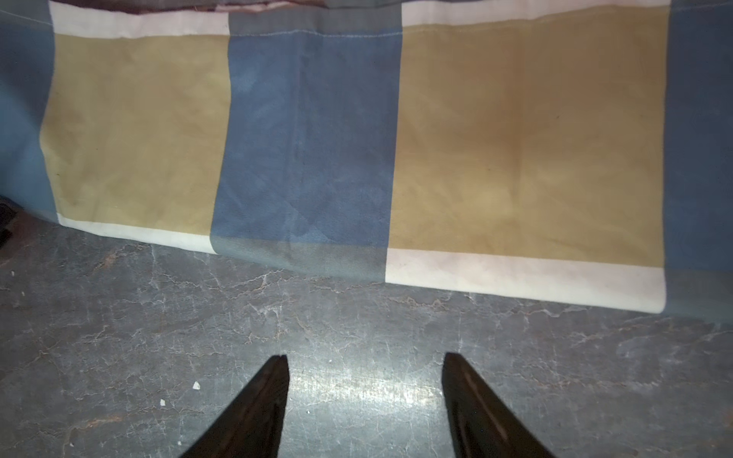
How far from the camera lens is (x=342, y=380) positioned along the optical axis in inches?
9.63

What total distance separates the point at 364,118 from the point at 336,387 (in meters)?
0.24

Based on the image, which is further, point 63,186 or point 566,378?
point 63,186

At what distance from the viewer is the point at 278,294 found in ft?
0.84

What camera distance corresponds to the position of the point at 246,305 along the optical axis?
26.4 centimetres

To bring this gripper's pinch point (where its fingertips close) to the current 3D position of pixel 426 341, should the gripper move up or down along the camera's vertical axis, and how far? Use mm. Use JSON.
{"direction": "down", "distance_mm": 46}

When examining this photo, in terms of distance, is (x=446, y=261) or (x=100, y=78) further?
(x=100, y=78)

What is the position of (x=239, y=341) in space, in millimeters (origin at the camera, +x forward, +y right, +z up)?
(266, -126, -112)

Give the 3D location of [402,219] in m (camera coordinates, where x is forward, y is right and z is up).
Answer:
(0.228, 0.036, 0.005)

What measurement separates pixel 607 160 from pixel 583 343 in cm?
13.7

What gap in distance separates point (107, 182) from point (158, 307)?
0.14 metres

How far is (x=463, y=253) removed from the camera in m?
0.21

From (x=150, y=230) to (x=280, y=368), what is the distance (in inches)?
9.72

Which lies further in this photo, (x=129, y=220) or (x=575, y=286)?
(x=129, y=220)

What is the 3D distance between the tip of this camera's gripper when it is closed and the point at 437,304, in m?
0.15

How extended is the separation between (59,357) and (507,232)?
1.712 feet

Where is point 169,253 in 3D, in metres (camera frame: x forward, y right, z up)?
(0.282, -0.212, -0.028)

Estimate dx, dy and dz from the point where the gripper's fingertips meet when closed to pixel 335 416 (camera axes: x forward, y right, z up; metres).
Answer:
(0.151, -0.026, -0.120)

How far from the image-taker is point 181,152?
0.27 m

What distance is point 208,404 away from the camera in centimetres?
27.3

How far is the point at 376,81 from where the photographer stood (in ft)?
0.77

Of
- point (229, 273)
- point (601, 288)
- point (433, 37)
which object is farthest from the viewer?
point (229, 273)

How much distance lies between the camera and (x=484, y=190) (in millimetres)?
217

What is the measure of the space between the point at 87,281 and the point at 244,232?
0.779 feet

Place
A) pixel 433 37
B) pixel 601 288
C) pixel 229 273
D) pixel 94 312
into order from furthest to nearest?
1. pixel 94 312
2. pixel 229 273
3. pixel 433 37
4. pixel 601 288

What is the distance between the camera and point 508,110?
21.3 centimetres

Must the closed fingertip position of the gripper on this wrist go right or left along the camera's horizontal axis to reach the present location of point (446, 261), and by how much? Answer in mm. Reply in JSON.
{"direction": "right", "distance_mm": 69}
